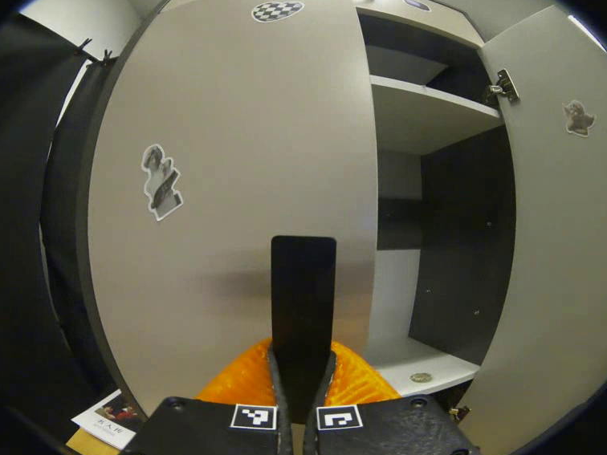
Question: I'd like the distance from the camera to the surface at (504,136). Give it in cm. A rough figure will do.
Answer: About 25 centimeters.

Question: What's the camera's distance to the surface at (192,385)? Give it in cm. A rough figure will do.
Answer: Approximately 18 centimeters.

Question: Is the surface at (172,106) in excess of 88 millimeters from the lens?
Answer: Yes.

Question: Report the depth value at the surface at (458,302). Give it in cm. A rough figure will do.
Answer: Roughly 36 centimeters.

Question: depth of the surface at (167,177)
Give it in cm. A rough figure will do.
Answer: Looks like 17 centimeters.

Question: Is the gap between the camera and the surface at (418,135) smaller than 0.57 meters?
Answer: Yes.

